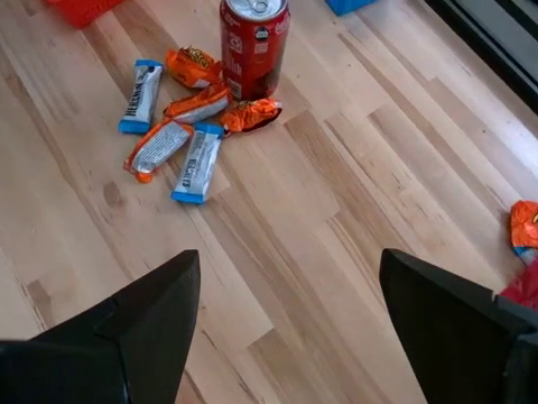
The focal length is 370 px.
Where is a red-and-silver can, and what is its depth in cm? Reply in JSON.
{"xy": [252, 18], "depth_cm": 30.9}
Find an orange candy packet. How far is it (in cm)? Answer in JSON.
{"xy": [193, 67], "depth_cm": 39.9}
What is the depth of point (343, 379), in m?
0.339
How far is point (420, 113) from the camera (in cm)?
43.6
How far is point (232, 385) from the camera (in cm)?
33.1
